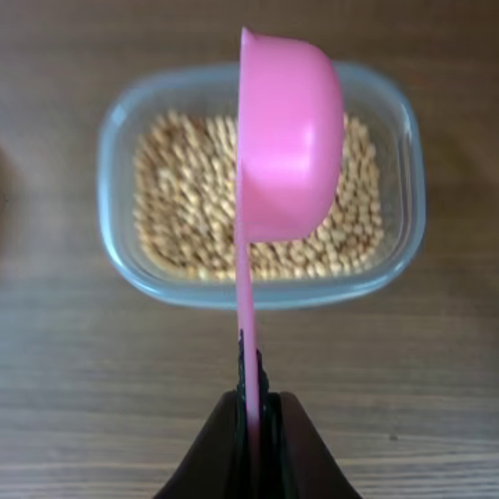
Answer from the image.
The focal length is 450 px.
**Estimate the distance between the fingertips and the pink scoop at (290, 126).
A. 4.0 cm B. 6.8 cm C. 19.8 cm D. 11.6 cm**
B

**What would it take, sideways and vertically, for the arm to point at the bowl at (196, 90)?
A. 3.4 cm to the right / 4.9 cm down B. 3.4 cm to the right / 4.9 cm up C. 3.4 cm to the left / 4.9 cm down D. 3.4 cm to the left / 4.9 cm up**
D

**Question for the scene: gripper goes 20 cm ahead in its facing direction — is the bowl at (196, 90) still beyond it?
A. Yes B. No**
B

